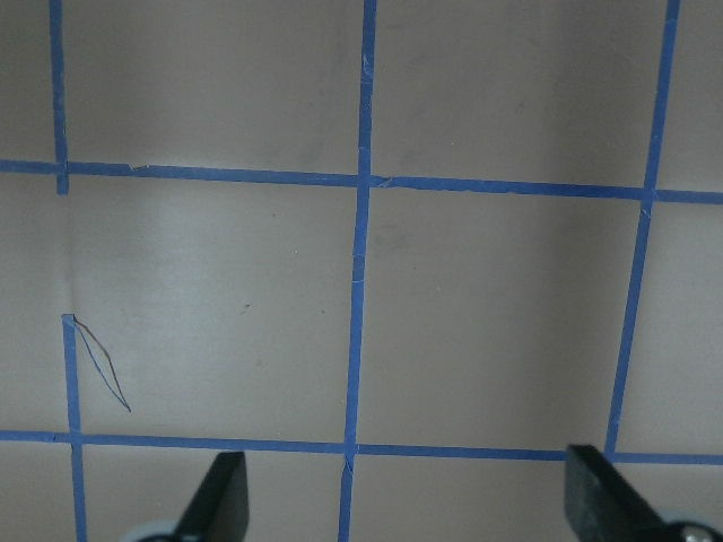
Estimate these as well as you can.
Prompt: Pixel (x=328, y=101) is how far from the camera?
Response: 16.6 inches, roughly.

Prompt: Pixel (x=473, y=525) is how far from pixel (x=512, y=360)?
Response: approx 6.5 inches

Prompt: Estimate, in the real 3D scene, the distance from pixel (x=167, y=136) to pixel (x=661, y=483).
Response: About 21.3 inches, straight-line.

